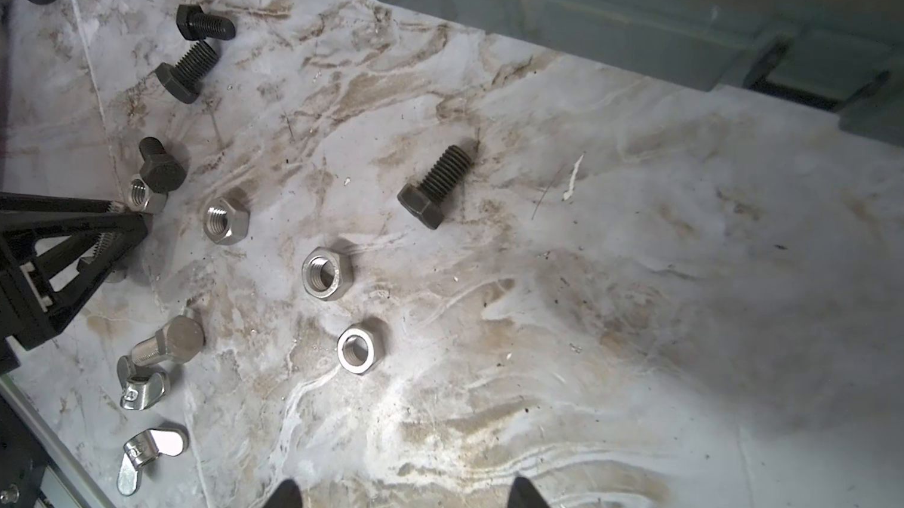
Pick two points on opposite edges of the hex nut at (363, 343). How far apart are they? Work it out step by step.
Physical size ≈ 2.4 cm
Opposite edges: (342, 365), (375, 331)
Apparent size = √((375 - 342)² + (365 - 331)²) = 47 px
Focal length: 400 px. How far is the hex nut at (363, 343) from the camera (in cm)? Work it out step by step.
Depth = focal length · physical size / apparent size = 400 · 2.4 / 47 = 20.4 cm
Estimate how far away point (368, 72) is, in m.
0.21
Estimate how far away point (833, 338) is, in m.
0.14
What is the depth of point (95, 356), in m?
0.29
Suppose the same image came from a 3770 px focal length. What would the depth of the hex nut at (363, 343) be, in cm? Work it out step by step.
Depth = focal length · physical size / apparent size = 3770 · 2.4 / 47 = 192.5 cm
